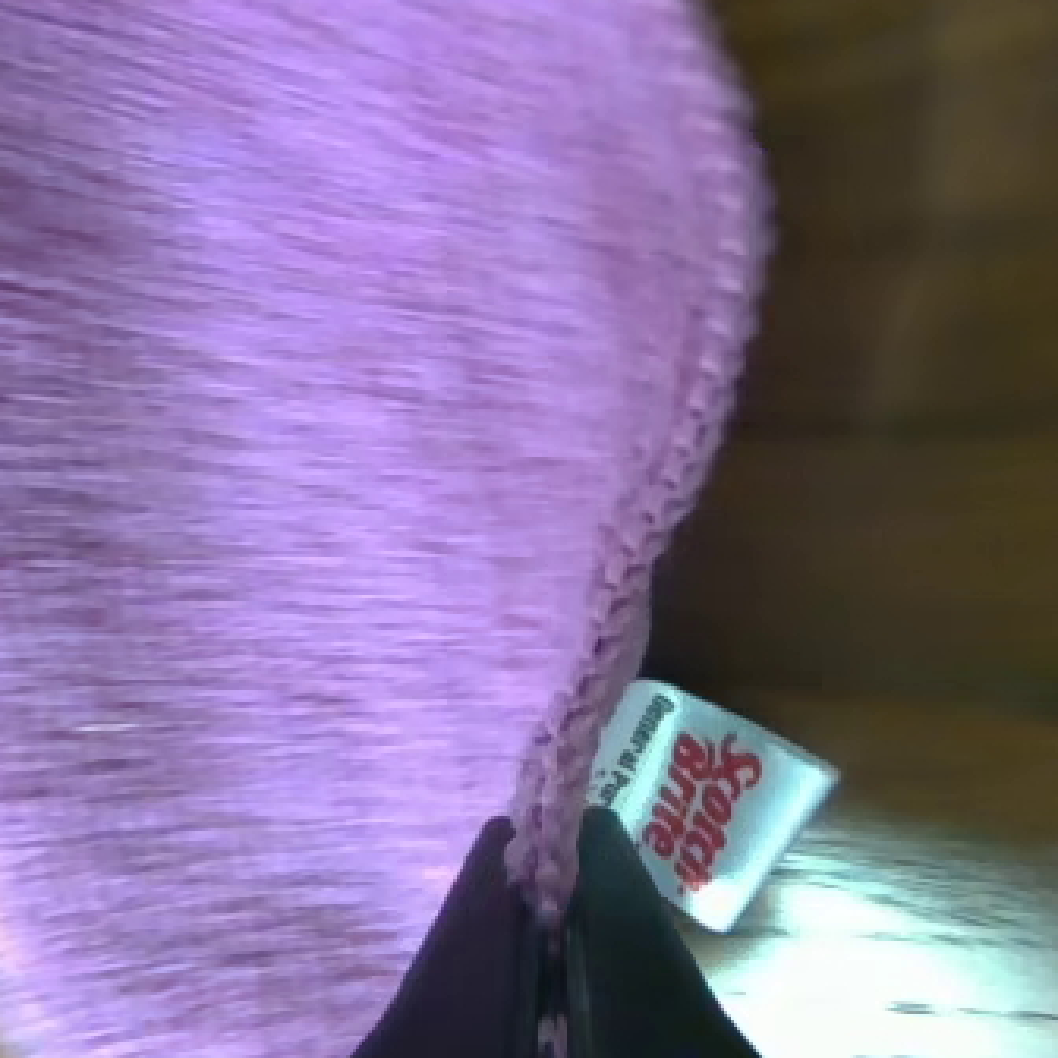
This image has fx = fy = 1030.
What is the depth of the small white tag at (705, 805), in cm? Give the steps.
Real span: about 2.1 cm
Edge pixels: (603, 737), (782, 856)
Apparent span = sqrt((782 - 603)^2 + (856 - 737)^2) = 215 px
Distance = focal length * real span / apparent span = 1030 * 2.1 / 215 = 10.1 cm
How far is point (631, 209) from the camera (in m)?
0.10
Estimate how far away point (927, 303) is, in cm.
8.7
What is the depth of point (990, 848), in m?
0.09
